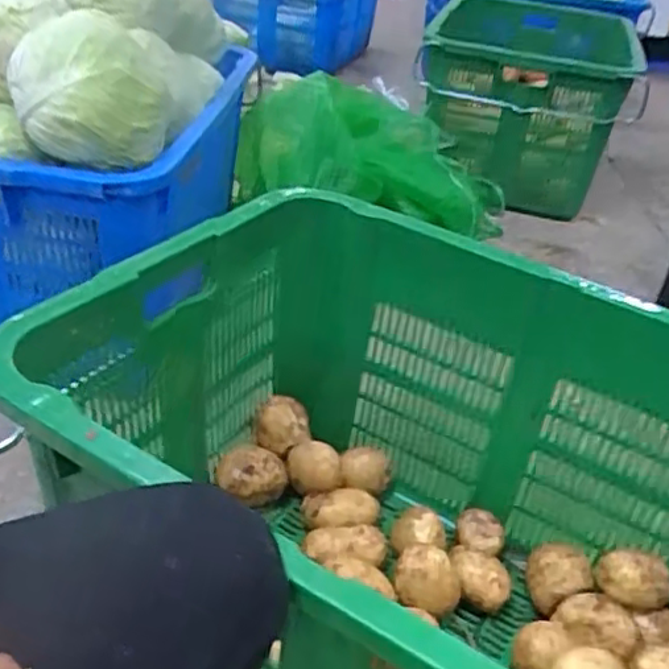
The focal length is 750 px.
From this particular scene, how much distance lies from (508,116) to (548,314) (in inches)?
57.10

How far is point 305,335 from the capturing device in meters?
1.130

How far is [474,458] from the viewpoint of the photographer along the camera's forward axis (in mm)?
948

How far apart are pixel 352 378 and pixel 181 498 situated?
2.531ft

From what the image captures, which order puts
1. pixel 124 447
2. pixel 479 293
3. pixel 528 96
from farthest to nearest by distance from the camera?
pixel 528 96, pixel 479 293, pixel 124 447

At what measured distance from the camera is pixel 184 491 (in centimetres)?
38.8

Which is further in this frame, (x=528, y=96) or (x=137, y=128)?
(x=528, y=96)

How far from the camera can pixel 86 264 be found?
0.959 m

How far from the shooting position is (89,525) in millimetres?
376

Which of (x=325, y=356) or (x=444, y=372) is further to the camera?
(x=325, y=356)

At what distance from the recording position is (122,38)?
0.911m

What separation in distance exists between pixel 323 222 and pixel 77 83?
1.078 feet

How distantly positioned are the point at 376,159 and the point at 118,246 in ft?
3.063

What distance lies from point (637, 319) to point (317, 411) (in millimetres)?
595

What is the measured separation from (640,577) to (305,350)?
56.2 cm

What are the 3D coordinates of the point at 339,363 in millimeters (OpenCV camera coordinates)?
(8, 44, 1140)

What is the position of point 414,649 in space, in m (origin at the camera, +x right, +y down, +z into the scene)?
(0.043, 0.168, 0.403)

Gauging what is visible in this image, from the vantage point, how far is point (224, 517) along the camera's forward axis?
0.382m

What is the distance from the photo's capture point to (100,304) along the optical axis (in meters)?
0.724

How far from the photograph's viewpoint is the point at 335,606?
421 millimetres

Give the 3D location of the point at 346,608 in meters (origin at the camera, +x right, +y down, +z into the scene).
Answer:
(0.007, 0.152, 0.418)

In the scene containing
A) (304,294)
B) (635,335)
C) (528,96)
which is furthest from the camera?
(528,96)
